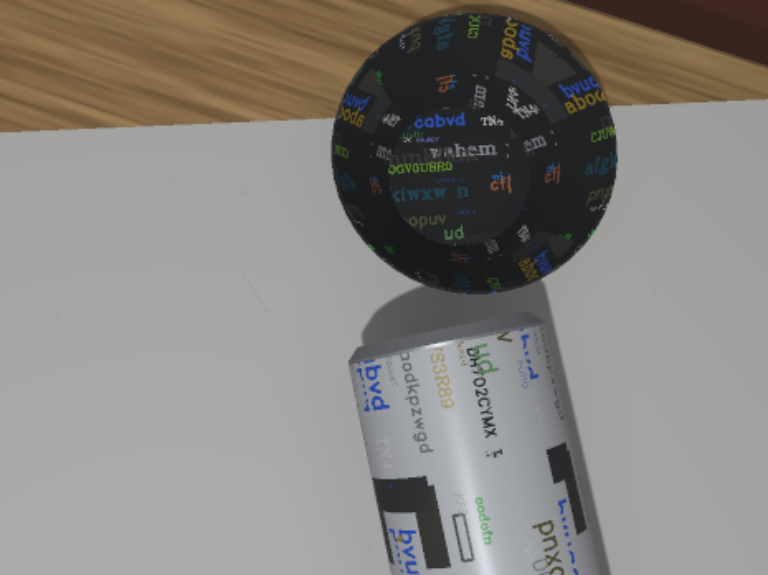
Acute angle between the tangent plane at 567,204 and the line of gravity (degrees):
25 degrees
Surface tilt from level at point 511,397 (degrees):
23 degrees
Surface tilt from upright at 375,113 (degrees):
25 degrees
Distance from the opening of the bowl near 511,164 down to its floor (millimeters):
42 mm
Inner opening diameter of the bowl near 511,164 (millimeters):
91 mm
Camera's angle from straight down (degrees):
5 degrees
